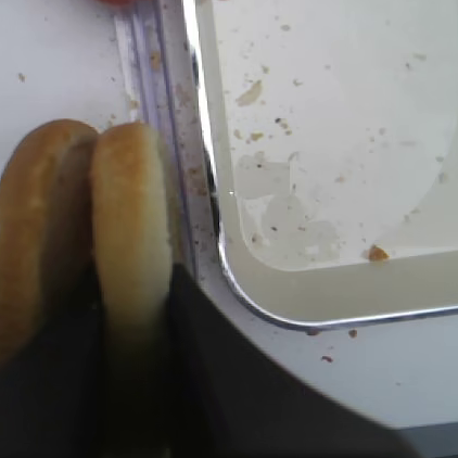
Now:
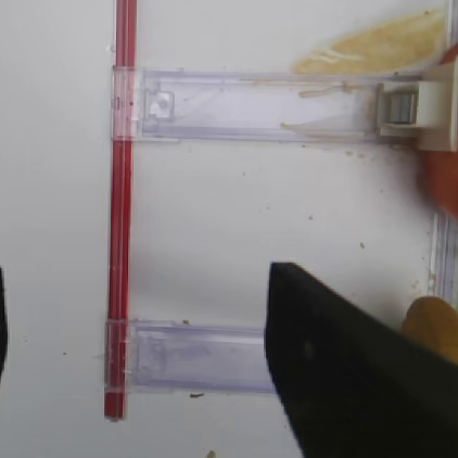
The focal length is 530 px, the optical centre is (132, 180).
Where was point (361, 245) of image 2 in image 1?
[21, 77]
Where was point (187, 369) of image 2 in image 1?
out of view
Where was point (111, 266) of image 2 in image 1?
out of view
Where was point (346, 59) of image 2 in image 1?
out of view
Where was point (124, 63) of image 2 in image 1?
out of view
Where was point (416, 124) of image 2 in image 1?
out of view
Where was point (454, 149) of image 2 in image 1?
out of view
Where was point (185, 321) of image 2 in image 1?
out of view
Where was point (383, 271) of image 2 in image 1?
[64, 111]
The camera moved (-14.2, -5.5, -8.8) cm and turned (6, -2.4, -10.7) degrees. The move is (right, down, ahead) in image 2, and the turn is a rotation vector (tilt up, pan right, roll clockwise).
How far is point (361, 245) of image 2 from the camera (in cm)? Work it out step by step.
In image 1: (21, 77)
Lens distortion: small
With the camera's turn undone = (21, 77) rotated by (-6, 2.4, 10.7) degrees = (61, 118)
Parallax in x = 61 − 361 = -300 px
Pixels from centre = 61 − 132 = -71 px
Depth = (focal length × move right − pixels from centre × move ahead) ÷ parallax = (530 × (-14.2) − (-71) × (-8.8)) ÷ (-300) = (-7526 − 624.8) ÷ (-300) = -8150.8 ÷ (-300) = 27.2 cm
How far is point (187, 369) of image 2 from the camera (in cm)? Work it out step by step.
In image 1: out of view, so can't triangulate
Depth ≈ 29.1 cm
